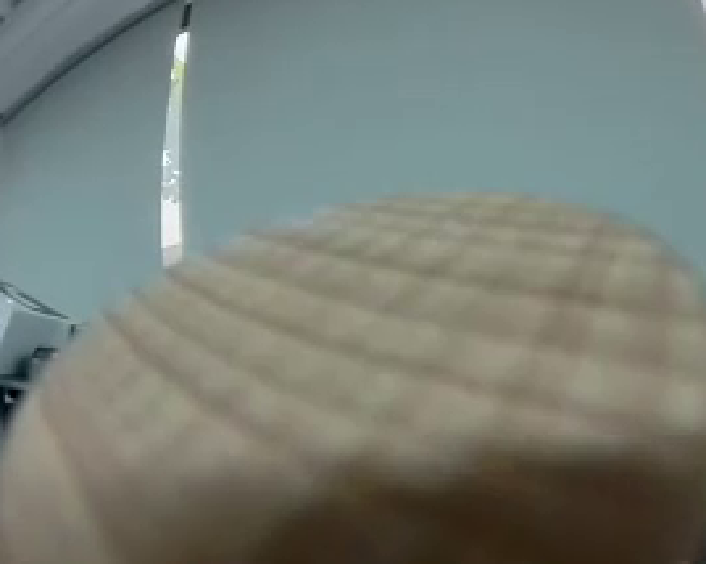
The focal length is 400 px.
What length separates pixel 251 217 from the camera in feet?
4.030

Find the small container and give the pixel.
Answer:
(407, 533)

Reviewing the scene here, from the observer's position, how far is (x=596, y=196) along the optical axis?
78.2cm

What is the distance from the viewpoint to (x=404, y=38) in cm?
105.3

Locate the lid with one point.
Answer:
(364, 428)

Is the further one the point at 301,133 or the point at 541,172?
the point at 301,133

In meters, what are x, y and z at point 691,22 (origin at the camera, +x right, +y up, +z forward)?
(0.823, 0.724, 0.689)

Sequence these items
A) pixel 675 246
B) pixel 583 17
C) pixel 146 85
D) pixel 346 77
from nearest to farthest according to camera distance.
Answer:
1. pixel 675 246
2. pixel 583 17
3. pixel 346 77
4. pixel 146 85

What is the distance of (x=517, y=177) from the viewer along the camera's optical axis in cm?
87.6

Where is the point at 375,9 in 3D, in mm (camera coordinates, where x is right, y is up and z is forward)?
(21, 824, 1108)

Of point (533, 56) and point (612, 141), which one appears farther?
point (533, 56)

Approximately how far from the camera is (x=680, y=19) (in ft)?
2.305

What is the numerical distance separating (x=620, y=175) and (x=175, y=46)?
65.37 inches

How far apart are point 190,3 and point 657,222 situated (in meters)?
1.884

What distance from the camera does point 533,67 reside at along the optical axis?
2.882ft

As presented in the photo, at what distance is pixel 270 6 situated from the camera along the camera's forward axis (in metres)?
1.304

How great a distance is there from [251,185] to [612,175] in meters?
1.007

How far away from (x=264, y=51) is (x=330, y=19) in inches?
9.67

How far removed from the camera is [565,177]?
2.694ft
